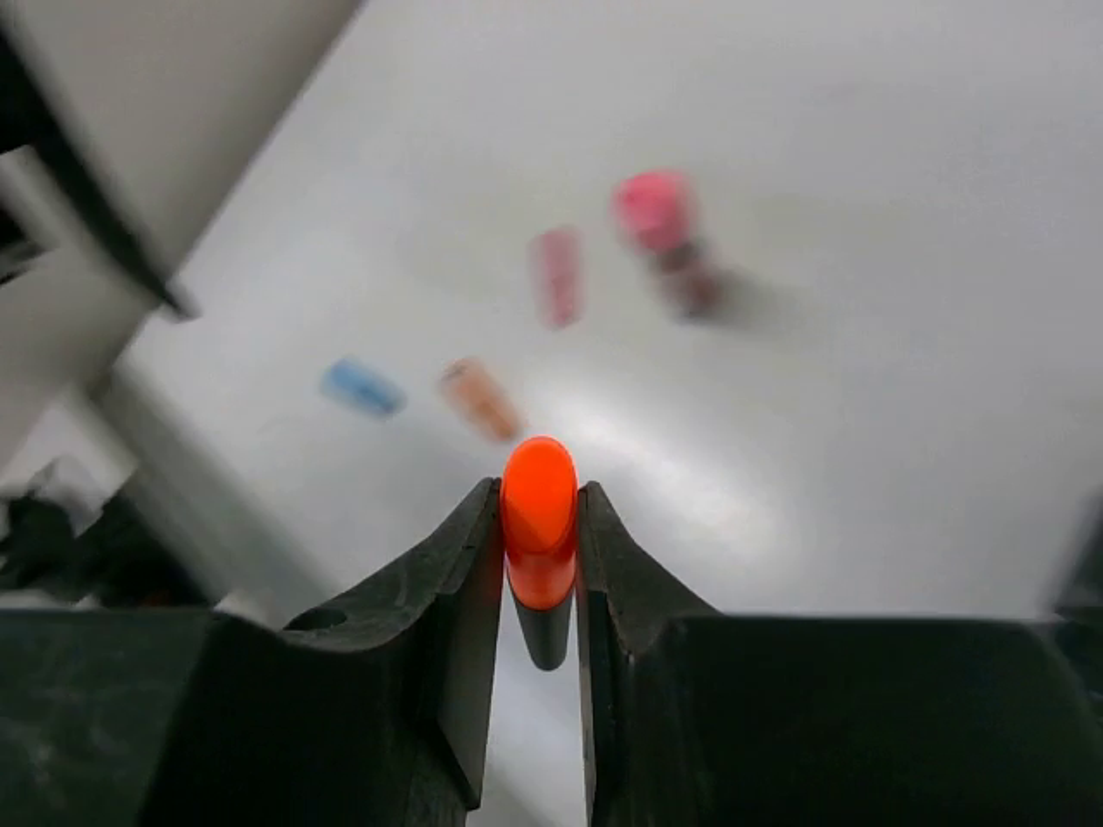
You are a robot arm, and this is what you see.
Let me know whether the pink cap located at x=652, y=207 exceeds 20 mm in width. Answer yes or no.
yes
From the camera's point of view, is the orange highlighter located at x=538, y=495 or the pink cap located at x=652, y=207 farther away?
pink cap
